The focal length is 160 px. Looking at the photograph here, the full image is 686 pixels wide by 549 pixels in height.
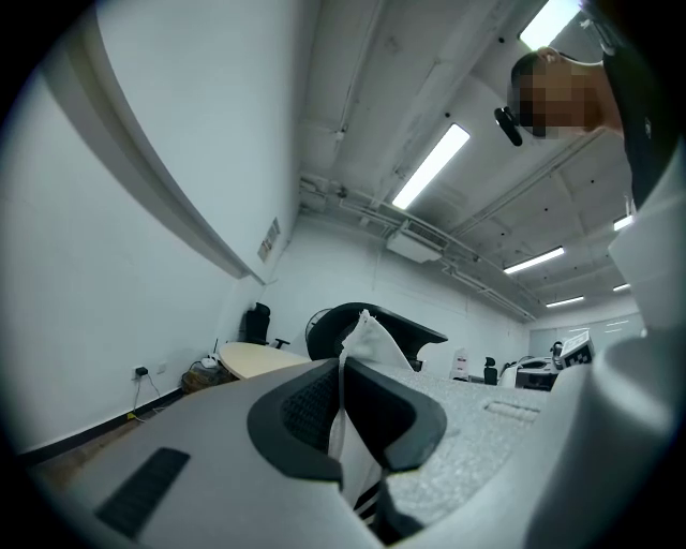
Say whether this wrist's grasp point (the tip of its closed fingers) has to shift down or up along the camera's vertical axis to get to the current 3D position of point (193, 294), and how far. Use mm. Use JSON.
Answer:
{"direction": "down", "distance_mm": 96}

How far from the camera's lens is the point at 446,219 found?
2.665 metres

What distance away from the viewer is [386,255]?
3.242 metres

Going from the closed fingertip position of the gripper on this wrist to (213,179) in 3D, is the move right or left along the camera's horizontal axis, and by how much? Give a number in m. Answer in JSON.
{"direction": "left", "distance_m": 0.777}

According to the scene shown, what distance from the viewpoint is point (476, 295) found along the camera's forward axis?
367.1 centimetres

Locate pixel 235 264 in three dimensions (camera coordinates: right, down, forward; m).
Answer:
(-1.197, -0.129, 1.594)

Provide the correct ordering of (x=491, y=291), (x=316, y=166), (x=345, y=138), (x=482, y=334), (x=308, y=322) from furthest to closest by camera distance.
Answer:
(x=482, y=334) → (x=491, y=291) → (x=308, y=322) → (x=316, y=166) → (x=345, y=138)

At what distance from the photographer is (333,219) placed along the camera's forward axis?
3.154 metres

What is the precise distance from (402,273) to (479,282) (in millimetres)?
1793

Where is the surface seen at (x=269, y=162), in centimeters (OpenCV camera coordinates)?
(-69.1, -106.0, 125.2)

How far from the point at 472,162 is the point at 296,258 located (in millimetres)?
3080

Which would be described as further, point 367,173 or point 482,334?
point 482,334

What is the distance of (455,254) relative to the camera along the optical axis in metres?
3.087

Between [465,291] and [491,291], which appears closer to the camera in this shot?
[491,291]

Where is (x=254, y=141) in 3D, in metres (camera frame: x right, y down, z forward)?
(-0.660, -1.003, 0.903)

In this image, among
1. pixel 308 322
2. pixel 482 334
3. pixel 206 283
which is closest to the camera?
pixel 206 283

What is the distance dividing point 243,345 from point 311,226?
2.370 m

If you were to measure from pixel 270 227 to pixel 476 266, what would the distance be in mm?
4605

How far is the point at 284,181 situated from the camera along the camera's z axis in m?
1.781

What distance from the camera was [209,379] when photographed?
3.457 feet

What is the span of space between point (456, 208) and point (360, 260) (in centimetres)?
197.4

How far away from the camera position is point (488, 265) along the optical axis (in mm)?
3311

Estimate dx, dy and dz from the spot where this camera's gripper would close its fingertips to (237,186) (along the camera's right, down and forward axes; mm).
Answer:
(-789, -716, 866)

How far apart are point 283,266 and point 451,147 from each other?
278.0 centimetres

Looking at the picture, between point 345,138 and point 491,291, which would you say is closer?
point 345,138

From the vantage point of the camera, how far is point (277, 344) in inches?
90.62

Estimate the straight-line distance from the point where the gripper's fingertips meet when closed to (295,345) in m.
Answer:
2.629
